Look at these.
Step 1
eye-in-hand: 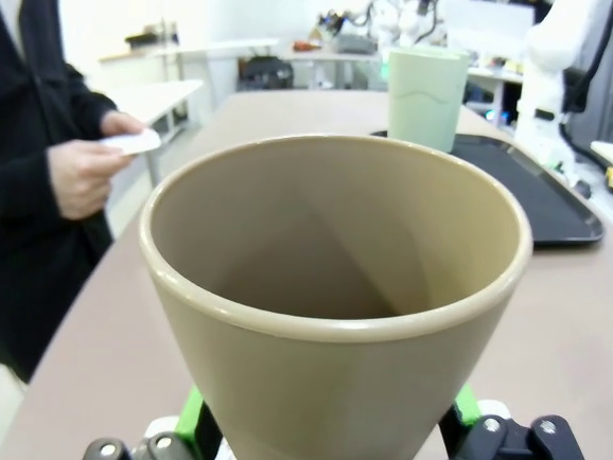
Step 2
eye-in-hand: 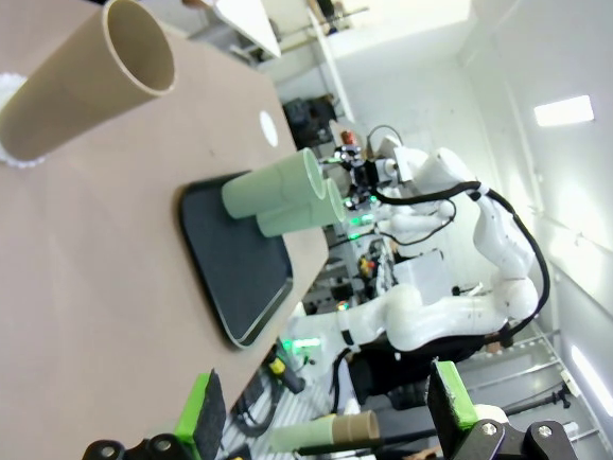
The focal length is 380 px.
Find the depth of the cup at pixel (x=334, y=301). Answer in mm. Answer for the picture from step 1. 134 mm
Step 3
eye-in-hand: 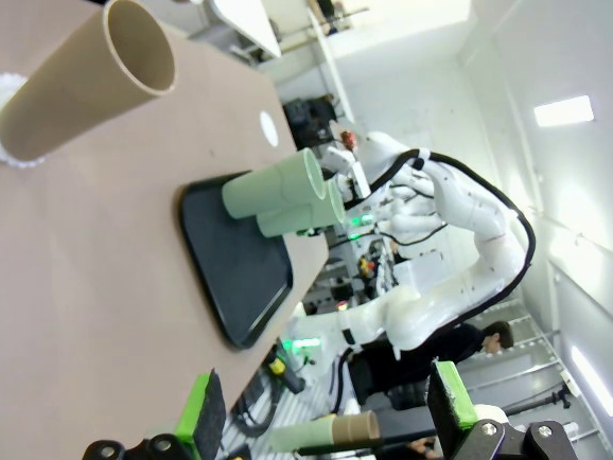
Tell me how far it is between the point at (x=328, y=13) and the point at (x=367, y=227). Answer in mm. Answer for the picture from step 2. 2866 mm
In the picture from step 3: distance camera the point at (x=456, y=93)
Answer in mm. 4469 mm
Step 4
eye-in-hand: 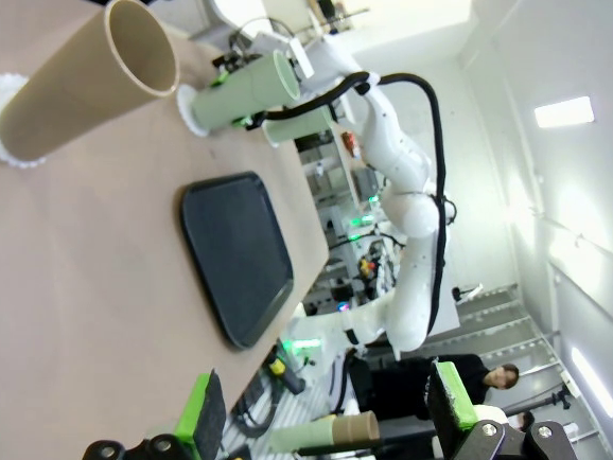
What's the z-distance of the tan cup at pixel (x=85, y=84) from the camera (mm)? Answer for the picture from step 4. 221 mm
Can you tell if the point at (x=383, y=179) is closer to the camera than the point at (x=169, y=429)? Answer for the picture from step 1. no
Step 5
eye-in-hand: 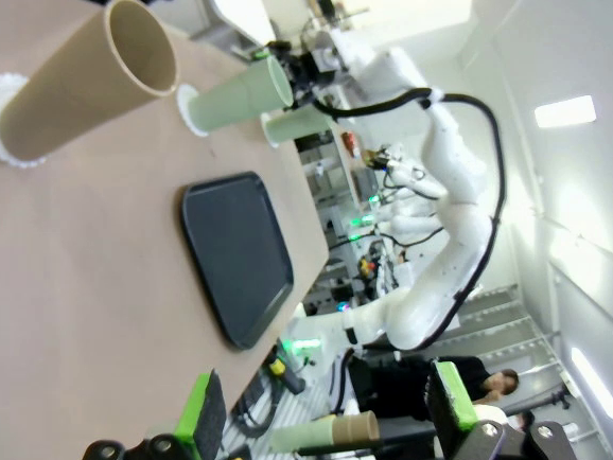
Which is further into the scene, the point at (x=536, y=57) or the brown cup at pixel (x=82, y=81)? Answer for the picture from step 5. the point at (x=536, y=57)
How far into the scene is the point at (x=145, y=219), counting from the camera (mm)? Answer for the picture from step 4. 440 mm
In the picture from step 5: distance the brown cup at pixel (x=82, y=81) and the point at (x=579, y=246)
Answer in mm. 4066 mm
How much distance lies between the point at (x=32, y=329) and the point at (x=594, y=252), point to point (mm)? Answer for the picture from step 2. 3903 mm
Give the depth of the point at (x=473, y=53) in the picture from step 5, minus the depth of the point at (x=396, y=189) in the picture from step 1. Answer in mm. 3967 mm
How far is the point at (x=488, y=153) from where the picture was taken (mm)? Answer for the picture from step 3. 4499 mm
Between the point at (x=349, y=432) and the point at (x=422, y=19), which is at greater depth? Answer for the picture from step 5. the point at (x=422, y=19)
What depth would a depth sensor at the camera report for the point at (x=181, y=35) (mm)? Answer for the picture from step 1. 3424 mm
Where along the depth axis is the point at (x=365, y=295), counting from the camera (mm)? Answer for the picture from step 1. 131 mm
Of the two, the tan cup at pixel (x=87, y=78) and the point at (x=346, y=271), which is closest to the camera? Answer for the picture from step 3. the tan cup at pixel (x=87, y=78)
